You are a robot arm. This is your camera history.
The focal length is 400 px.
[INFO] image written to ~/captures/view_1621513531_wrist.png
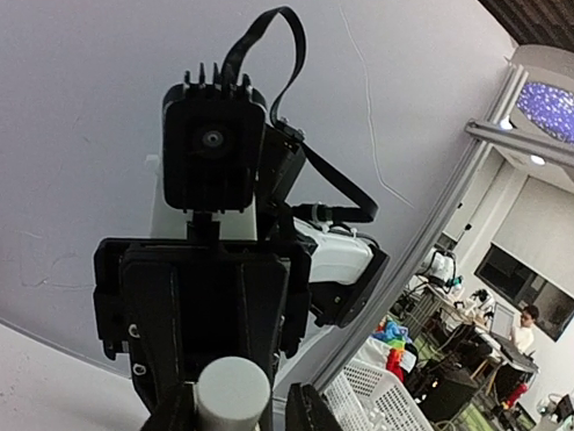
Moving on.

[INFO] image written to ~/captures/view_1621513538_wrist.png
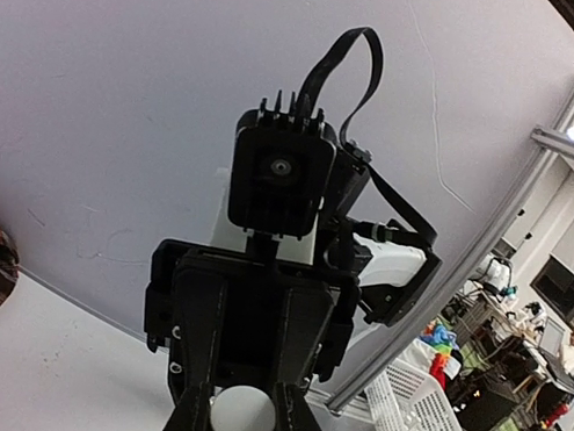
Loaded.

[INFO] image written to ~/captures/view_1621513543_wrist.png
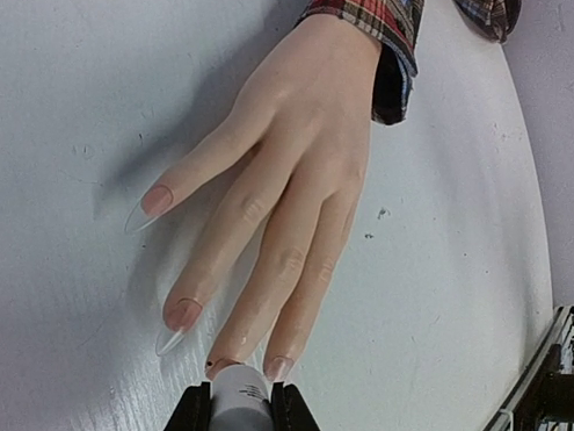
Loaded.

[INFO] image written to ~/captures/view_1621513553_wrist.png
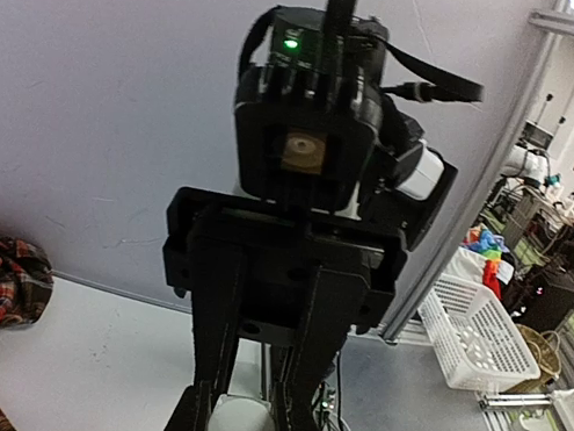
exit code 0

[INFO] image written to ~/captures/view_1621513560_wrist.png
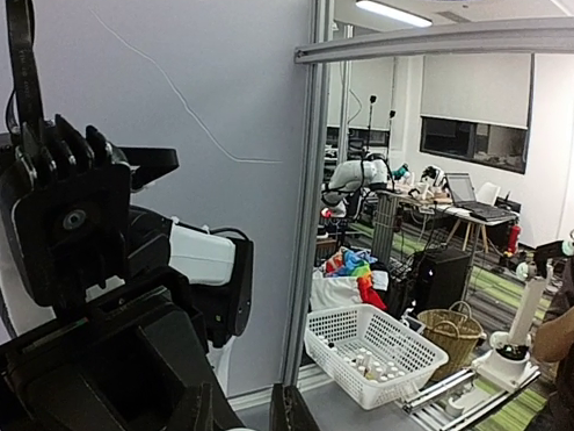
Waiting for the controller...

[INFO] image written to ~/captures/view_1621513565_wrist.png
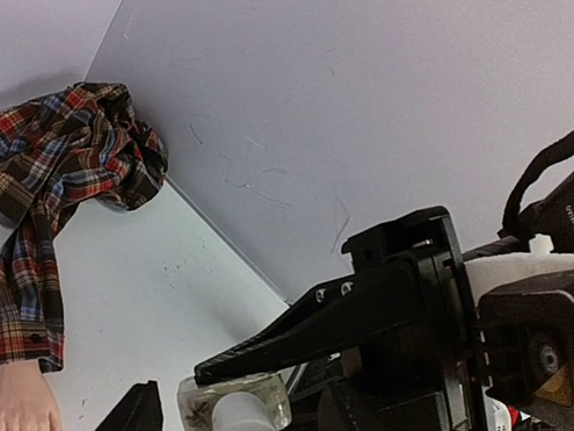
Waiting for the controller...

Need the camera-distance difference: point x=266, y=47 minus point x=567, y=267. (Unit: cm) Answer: 52.6 cm.
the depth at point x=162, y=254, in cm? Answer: 66.2 cm.
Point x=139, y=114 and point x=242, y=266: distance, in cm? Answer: 38.2 cm.
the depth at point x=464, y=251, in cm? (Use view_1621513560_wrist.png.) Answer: 274.8 cm.
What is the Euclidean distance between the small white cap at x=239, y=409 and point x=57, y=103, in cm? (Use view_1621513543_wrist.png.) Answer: 12.6 cm.
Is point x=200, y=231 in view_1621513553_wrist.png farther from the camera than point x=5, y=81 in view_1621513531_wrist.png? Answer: No.
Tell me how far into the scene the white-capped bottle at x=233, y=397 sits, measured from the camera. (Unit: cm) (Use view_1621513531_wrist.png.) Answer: 7.6 cm.
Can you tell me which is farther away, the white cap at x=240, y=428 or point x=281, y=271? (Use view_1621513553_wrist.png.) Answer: Point x=281, y=271.
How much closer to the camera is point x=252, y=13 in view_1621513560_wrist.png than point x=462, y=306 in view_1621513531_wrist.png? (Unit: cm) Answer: 194.5 cm.
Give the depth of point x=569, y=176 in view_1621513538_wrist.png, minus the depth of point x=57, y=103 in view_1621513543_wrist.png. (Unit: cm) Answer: 462.3 cm.
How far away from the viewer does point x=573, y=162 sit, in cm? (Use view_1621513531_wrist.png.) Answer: 47.5 cm.
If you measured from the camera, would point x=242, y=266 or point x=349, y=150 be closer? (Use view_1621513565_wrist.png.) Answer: Point x=349, y=150.
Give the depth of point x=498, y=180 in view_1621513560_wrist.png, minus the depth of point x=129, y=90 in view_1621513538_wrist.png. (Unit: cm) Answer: 395.1 cm.
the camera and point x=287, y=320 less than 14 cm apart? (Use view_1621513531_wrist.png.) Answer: No.
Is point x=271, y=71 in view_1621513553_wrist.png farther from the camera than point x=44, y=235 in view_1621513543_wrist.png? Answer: No.
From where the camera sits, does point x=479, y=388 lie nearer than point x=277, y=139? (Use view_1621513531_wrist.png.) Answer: No.
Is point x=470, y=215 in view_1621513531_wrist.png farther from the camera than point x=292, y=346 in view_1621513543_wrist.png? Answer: Yes.
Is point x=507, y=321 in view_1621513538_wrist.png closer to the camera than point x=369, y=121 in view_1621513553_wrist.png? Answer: No.
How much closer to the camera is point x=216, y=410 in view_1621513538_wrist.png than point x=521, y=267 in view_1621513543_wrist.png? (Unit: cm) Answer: 33.9 cm.
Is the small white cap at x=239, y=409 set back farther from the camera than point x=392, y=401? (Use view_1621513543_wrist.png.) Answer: No.
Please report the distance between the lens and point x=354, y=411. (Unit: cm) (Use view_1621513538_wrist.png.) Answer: 87.0 cm.
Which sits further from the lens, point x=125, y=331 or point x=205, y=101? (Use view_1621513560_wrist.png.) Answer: Point x=205, y=101.
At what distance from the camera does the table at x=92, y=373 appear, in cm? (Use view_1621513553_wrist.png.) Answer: 55.7 cm.
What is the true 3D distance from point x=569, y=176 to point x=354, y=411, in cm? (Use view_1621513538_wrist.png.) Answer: 564.3 cm.
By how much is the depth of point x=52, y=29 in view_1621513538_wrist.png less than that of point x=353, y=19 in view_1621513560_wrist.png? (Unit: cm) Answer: 382.5 cm.
